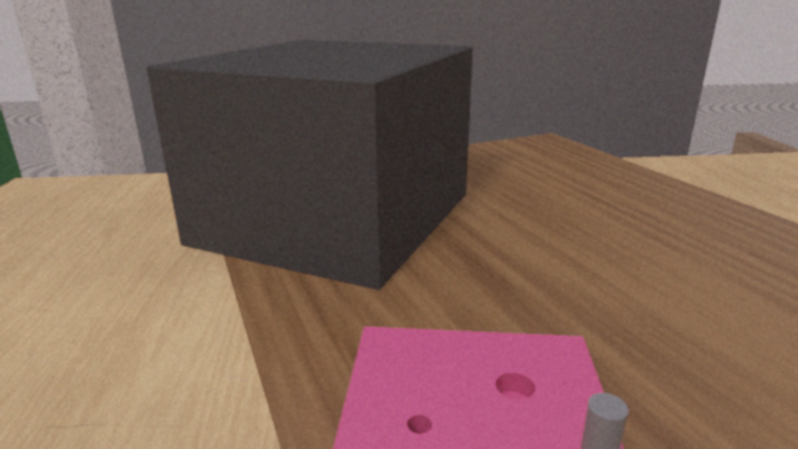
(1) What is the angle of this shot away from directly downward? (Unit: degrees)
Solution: 66
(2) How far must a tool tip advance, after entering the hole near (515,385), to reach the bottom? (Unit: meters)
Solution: 0.006
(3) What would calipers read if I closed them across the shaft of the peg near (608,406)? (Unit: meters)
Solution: 0.005
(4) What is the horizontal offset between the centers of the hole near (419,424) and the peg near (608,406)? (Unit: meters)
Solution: 0.041
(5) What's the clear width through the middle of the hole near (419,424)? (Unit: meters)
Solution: 0.006
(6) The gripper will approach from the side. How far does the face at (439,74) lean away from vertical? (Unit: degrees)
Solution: 0
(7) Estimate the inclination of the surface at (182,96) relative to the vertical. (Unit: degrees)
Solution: 0
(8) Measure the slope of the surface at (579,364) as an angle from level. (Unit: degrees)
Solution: 0
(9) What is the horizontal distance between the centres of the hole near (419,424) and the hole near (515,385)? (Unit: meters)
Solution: 0.026
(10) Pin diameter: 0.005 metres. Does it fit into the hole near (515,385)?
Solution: Yes
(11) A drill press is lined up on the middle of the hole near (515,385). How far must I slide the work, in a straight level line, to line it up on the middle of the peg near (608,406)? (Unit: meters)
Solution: 0.044
